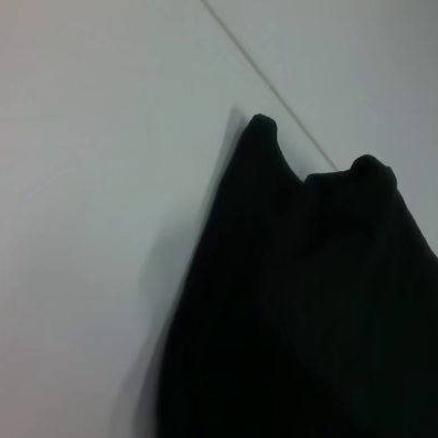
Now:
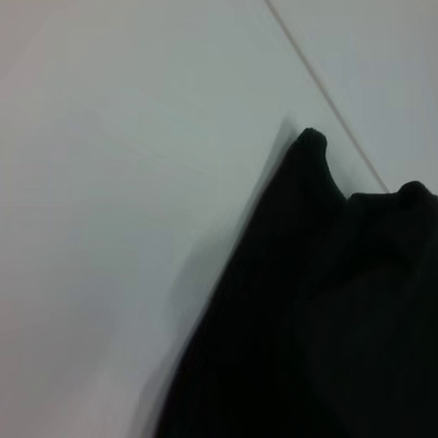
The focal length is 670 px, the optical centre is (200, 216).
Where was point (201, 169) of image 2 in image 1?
[158, 157]
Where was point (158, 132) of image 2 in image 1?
[112, 123]
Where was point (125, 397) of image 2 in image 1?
[111, 383]
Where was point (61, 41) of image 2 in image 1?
[5, 36]
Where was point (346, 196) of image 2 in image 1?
[301, 179]
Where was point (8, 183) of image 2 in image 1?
out of view
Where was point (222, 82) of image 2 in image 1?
[168, 73]
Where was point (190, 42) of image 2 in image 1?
[132, 36]
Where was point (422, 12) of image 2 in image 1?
[347, 6]
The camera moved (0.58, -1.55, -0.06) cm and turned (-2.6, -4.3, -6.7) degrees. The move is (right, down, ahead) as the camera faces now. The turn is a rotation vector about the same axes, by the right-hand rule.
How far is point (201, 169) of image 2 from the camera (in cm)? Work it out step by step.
In image 1: (158, 157)
Lens distortion: small
With the camera's turn undone = (158, 157) rotated by (2.6, 4.3, 6.7) degrees = (217, 125)
Shift in y = 125 - 169 = -44 px
Pixels from centre = 125 - 216 = -91 px
Depth = (focal length * move down - pixels from centre * move ahead) / shift = (670 * (-1.55) - (-91) * (-0.06)) / (-44) = (-1038.5 - 5.46) / (-44) = -1043.96 / (-44) = 23.7 cm
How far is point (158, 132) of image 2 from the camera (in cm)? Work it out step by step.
In image 1: (112, 123)
Lens distortion: small
With the camera's turn undone = (112, 123) rotated by (2.6, 4.3, 6.7) degrees = (175, 86)
Shift in y = 86 - 132 = -46 px
Pixels from centre = 86 - 216 = -130 px
Depth = (focal length * move down - pixels from centre * move ahead) / shift = (670 * (-1.55) - (-130) * (-0.06)) / (-46) = (-1038.5 - 7.8) / (-46) = -1046.3 / (-46) = 22.7 cm
